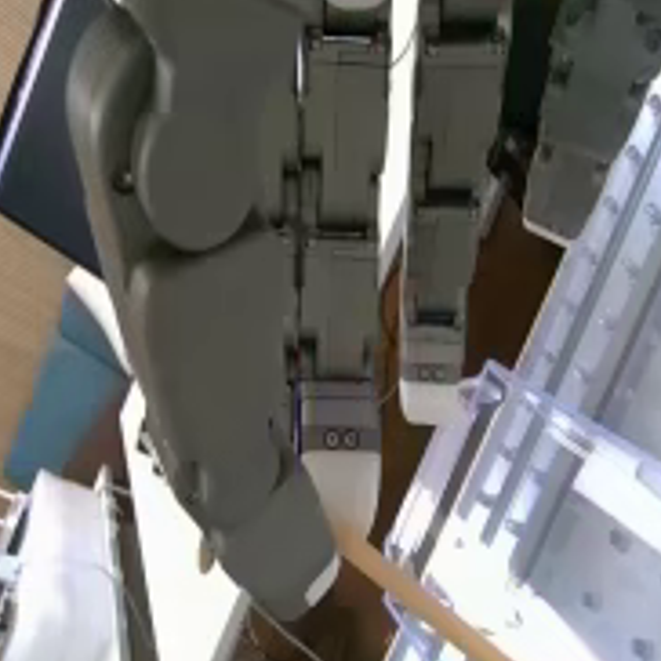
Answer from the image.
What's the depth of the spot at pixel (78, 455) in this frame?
194.8 centimeters.
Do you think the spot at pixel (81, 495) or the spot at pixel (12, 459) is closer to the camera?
The spot at pixel (81, 495).
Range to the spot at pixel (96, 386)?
220.6 centimeters.
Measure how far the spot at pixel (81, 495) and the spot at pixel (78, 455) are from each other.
94.3 centimeters.
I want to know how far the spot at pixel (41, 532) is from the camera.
94.1 centimeters.
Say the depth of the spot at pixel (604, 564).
23.1 centimeters.
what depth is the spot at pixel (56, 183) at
79.2 centimeters.
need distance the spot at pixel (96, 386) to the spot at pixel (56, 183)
158.3 centimeters.
